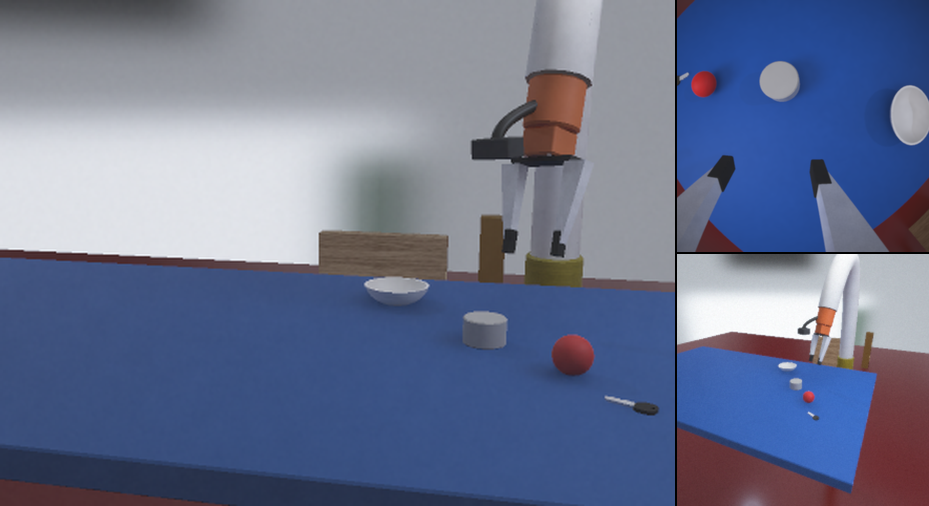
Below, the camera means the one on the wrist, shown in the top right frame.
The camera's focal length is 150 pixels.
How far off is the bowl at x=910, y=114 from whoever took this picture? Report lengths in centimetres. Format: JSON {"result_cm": 19}
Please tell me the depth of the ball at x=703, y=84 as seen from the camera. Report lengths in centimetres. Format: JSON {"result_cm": 16}
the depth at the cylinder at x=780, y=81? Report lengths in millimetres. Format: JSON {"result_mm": 165}
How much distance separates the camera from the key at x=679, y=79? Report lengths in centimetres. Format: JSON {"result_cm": 19}
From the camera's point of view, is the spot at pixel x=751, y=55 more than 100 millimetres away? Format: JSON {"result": true}
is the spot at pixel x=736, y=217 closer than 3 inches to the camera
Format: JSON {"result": false}
